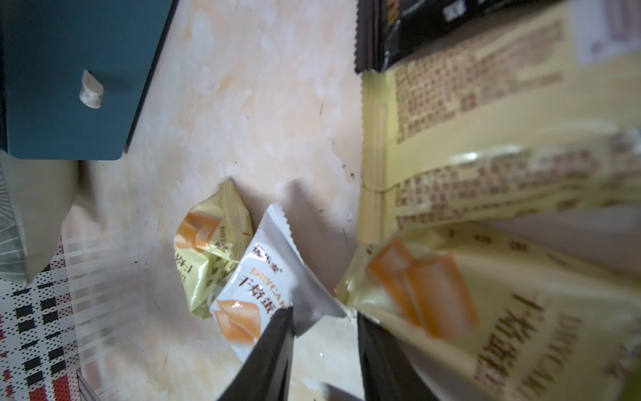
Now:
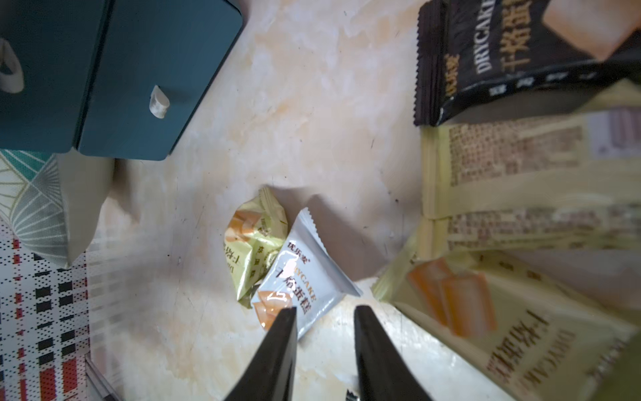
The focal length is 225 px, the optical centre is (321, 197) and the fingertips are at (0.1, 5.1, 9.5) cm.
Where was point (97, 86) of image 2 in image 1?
[10, 74]
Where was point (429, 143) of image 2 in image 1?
[372, 96]
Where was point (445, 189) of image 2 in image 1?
[392, 150]
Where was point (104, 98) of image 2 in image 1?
[23, 89]
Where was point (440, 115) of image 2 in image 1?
[385, 57]
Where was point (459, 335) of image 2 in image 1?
[436, 337]
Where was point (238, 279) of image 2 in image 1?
[191, 290]
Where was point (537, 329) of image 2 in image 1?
[530, 318]
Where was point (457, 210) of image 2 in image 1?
[404, 174]
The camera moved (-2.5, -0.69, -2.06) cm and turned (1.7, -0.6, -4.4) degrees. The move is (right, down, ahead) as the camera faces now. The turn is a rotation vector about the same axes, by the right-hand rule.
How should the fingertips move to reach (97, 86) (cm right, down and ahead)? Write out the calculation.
In image 1: (10, 74)
Lens distortion: small
With the camera's turn undone = (10, 74) rotated by (-1.7, 0.6, 4.4) degrees = (32, 62)
Parallax in x = 32 - 97 = -65 px
Pixels from centre = 32 - 321 = -289 px
Depth = (focal length · move right - pixels from centre · move ahead) / parallax = (225 · (-2.5) - (-289) · (-2.06)) / (-65) = (-562.5 - 595.34) / (-65) = -1157.84 / (-65) = 17.8 cm
Right of the camera ≈ -17.8 cm
Down from the camera ≈ -8.2 cm
From the fingertips = (right, down, depth) - fingertips = (-17.8, -8.2, 17.8) - (0.1, 5.1, 9.5) = (-17.9, -13.3, 8.3) cm
Between the fingers? no
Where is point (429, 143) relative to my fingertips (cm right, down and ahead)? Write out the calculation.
In image 1: (372, 96)
Lens distortion: small
With the camera's turn undone = (372, 96) rotated by (-1.7, 0.6, 4.4) degrees = (381, 108)
Parallax in x = 381 - 429 = -48 px
Pixels from centre = 381 - 321 = 60 px
Depth = (focal length · move right - pixels from centre · move ahead) / parallax = (225 · (-2.5) - 60 · (-2.06)) / (-48) = (-562.5 - (-123.6)) / (-48) = -438.9 / (-48) = 9.1 cm
Right of the camera ≈ 4.4 cm
Down from the camera ≈ -2.0 cm
From the fingertips = (right, down, depth) - fingertips = (4.4, -2.0, 9.1) - (0.1, 5.1, 9.5) = (4.3, -7.1, -0.4) cm
Between the fingers? no
